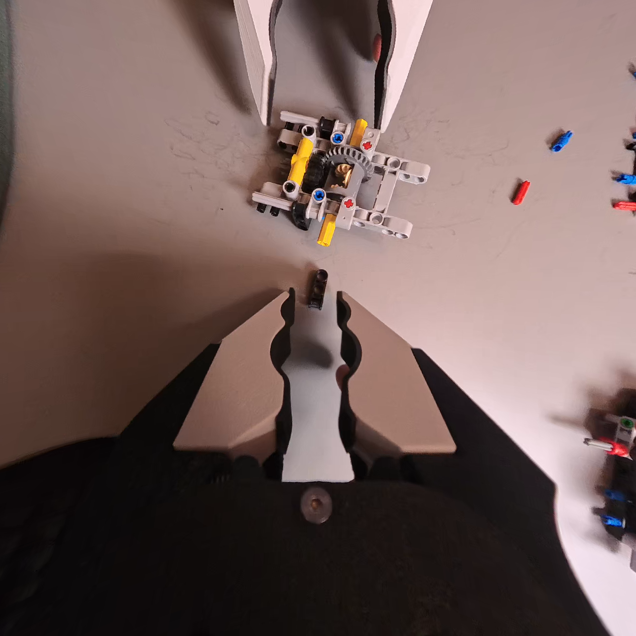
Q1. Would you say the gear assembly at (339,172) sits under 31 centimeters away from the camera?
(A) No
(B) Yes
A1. B

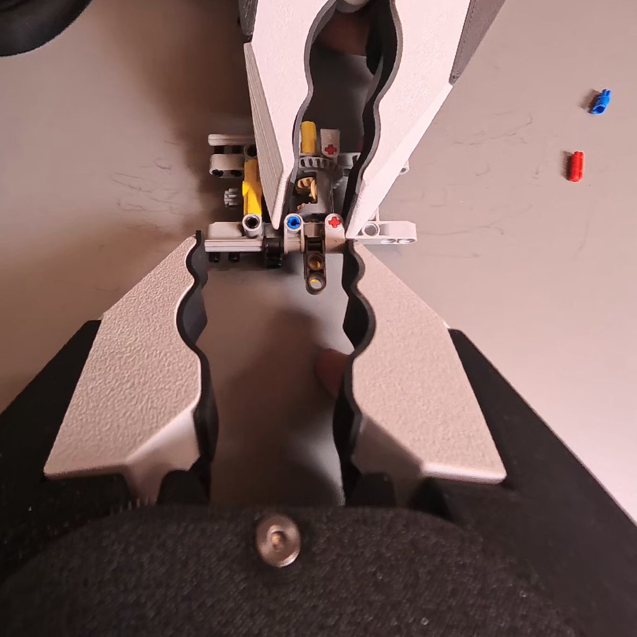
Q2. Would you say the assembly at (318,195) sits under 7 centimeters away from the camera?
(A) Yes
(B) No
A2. B

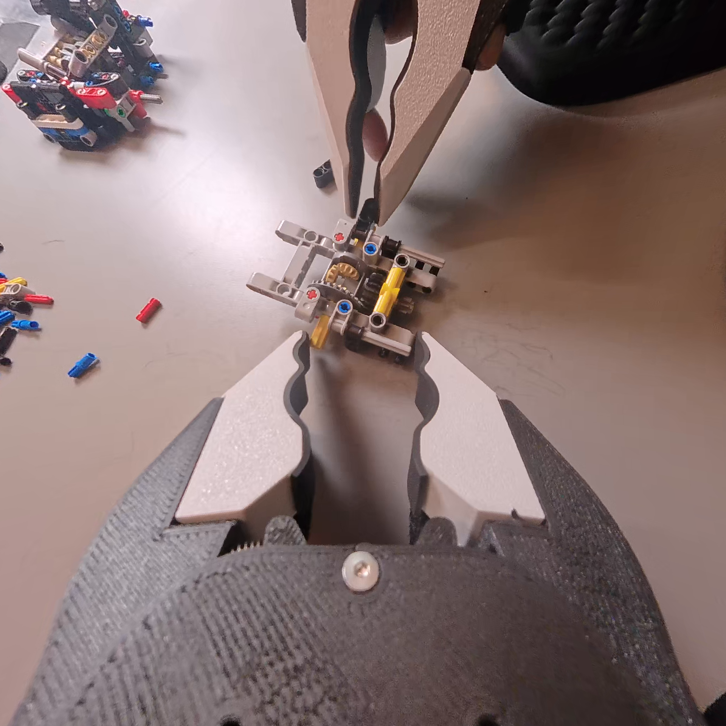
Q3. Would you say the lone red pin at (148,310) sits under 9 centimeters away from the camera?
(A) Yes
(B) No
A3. B

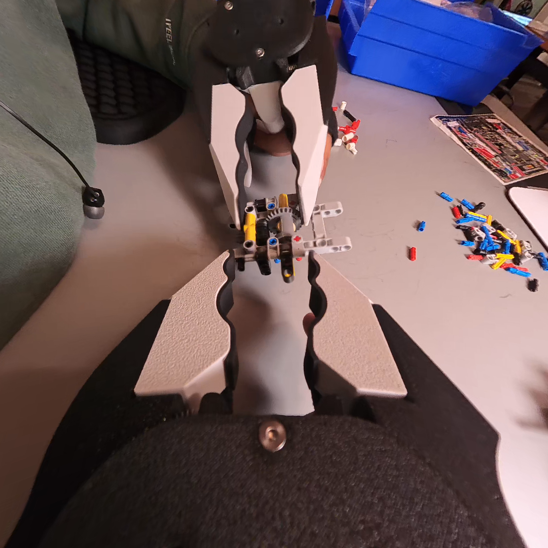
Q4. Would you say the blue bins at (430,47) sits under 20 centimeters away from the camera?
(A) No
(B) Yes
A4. A

